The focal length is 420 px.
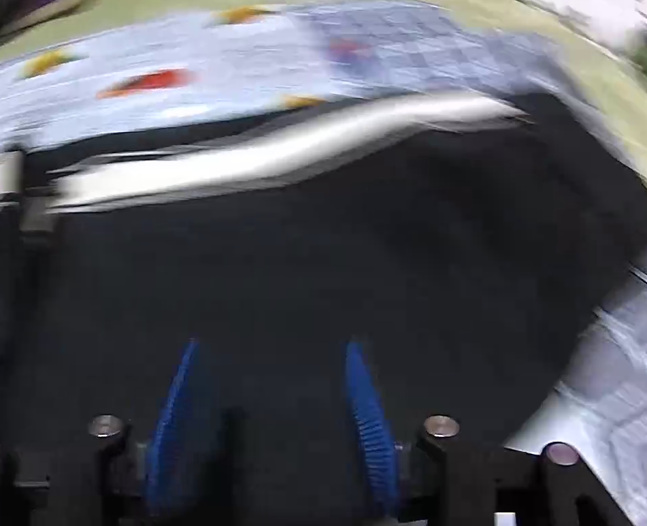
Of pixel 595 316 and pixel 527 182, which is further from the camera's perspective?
pixel 527 182

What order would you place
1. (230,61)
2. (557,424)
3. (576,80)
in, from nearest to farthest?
1. (557,424)
2. (576,80)
3. (230,61)

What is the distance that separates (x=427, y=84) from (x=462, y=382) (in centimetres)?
26.6

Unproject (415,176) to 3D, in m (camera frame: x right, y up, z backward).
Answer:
(0.050, 0.046, -0.219)

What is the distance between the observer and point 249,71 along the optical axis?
13.84 inches

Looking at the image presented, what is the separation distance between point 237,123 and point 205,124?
0.024m

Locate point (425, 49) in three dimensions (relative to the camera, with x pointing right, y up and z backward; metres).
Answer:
(0.104, 0.203, -0.360)

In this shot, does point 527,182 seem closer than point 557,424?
No

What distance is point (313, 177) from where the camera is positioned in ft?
0.768

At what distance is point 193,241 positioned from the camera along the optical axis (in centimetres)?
21.2

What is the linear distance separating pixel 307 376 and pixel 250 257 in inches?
2.69

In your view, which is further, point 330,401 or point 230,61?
point 230,61

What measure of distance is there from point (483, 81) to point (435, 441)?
34.5cm

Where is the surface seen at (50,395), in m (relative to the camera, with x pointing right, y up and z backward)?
(-0.120, -0.062, -0.153)

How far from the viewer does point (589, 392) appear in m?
0.167

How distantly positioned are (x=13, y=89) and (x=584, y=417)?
564mm

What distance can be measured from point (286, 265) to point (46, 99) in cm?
32.7

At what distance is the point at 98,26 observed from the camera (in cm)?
46.2

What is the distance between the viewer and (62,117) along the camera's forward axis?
30.7 cm

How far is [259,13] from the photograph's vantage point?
1.412 feet

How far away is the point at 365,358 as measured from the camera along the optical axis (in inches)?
6.82

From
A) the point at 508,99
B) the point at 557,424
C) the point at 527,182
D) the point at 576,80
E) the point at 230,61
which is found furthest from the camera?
the point at 230,61

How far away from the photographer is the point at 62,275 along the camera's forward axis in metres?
0.193
